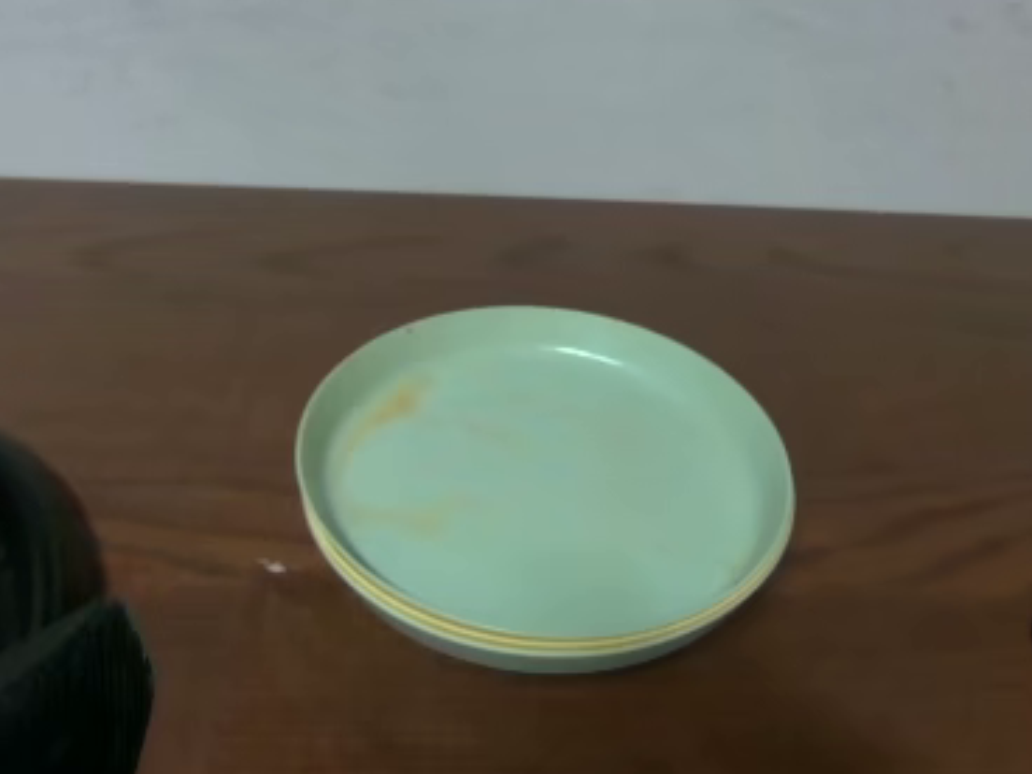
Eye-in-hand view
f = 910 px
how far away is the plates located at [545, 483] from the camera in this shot Approximately 35 cm.
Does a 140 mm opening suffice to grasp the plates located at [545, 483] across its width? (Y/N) N.
